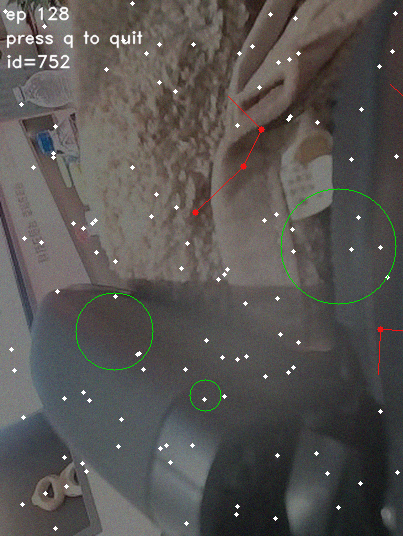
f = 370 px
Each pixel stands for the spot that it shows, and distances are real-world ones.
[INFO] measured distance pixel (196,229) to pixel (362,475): 5.4 cm
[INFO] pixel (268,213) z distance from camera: 7.3 cm
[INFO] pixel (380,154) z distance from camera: 5.6 cm
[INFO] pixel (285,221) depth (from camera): 7.3 cm
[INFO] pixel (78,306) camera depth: 9.0 cm
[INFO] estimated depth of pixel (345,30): 7.2 cm
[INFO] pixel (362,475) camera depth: 5.0 cm
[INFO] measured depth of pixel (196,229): 8.3 cm
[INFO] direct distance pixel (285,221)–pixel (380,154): 2.1 cm
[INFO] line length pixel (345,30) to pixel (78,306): 8.2 cm
